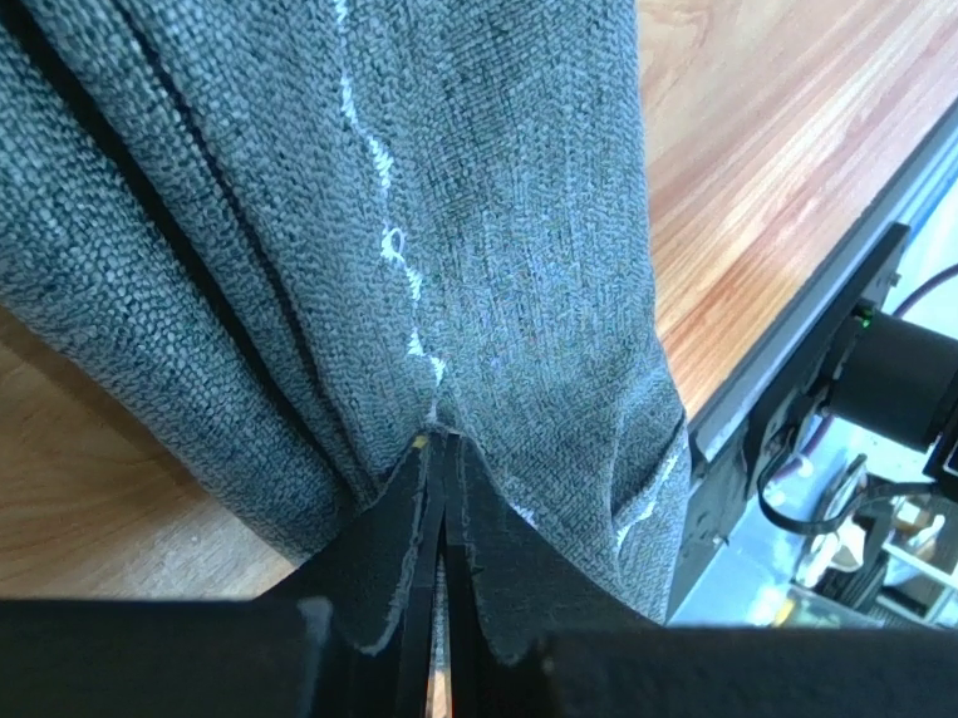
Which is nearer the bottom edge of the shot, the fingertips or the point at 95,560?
the point at 95,560
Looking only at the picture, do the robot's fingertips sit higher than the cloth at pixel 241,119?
no
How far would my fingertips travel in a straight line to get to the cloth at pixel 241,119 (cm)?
about 8.1 centimetres
